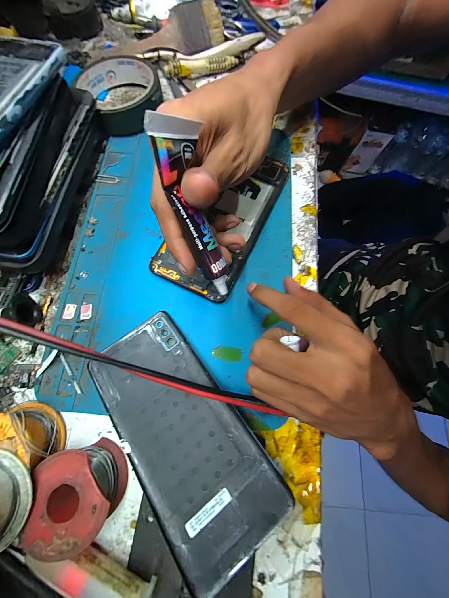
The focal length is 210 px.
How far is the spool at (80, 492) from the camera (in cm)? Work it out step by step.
Endpoints: (109, 439), (29, 555)
True size ≈ 9.0 cm
Size in the image = √((109 - 29)² + (555 - 439)²) = 141 px
Distance from the camera = focal length · true size / size in the image = 210 · 9.0 / 141 = 13.4 cm
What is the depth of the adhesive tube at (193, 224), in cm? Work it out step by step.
Endpoints: (188, 119), (222, 296)
True size ≈ 10.2 cm
Size in the image = √((222 - 188)² + (296 - 119)²) = 180 px
Distance from the camera = focal length · true size / size in the image = 210 · 10.2 / 180 = 11.9 cm
